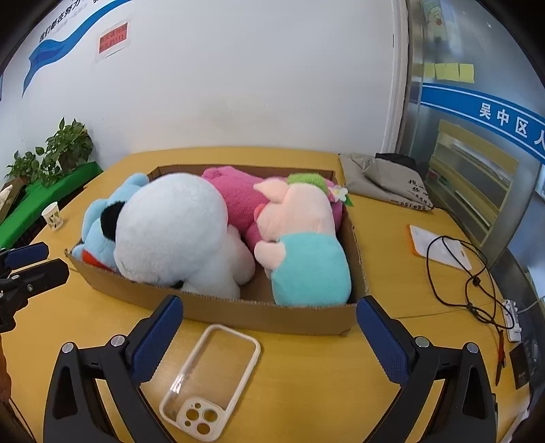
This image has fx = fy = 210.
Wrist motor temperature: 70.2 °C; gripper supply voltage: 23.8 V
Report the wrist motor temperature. 70.2 °C
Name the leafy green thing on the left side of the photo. a potted plant
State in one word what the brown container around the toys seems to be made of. Cardboard
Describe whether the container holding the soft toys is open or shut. It is open at the top.
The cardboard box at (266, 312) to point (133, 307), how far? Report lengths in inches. The distance is about 8.6 inches.
